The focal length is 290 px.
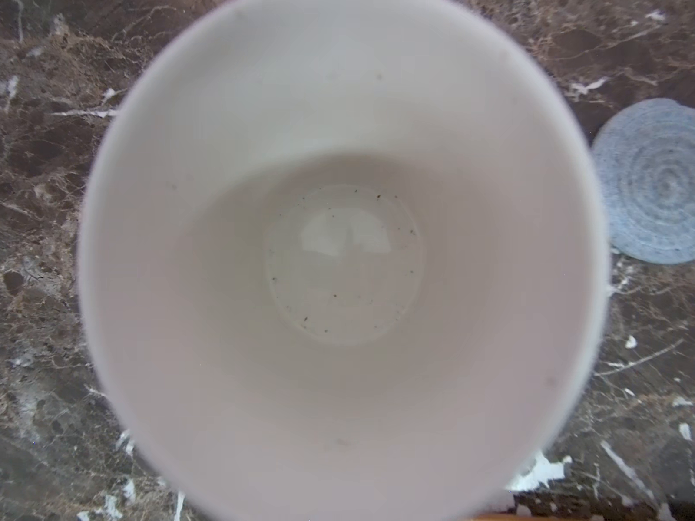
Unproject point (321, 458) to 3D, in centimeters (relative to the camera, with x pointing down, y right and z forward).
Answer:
(4.0, -0.6, 6.3)

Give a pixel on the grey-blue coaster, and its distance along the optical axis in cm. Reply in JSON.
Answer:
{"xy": [669, 187], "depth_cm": 21.4}

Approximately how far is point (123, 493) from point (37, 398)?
0.308ft

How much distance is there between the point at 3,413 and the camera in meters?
0.210

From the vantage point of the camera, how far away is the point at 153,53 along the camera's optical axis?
0.715 ft

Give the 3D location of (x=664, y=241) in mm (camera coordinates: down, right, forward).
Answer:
(-12, 220, 213)

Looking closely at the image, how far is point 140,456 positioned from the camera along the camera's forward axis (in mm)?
211

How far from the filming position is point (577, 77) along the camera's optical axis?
0.222 m

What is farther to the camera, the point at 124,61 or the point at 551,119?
the point at 124,61

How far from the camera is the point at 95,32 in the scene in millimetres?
218

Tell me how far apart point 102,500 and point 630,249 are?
0.419m

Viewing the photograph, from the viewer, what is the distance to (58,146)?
215 millimetres

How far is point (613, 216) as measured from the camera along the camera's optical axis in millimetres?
214

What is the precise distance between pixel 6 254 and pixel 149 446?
0.934 ft

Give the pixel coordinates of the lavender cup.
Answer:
[344, 270]

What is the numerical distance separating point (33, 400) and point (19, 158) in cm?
17.5

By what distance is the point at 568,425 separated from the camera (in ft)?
0.708

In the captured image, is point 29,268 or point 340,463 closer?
point 340,463
